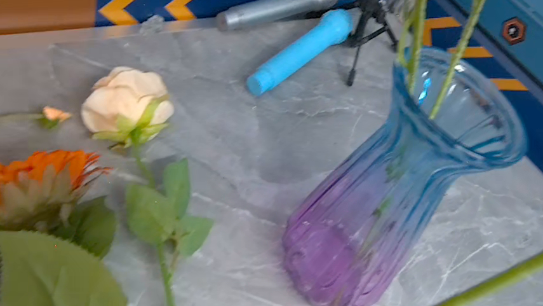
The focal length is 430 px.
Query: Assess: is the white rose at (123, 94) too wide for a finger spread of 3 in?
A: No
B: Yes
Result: A
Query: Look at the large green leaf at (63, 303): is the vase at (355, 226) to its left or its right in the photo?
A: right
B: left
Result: A
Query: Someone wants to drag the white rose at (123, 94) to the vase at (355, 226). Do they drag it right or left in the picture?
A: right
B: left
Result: A
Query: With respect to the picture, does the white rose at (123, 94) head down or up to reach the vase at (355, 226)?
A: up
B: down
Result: B
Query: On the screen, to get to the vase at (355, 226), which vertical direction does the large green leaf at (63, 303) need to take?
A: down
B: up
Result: B
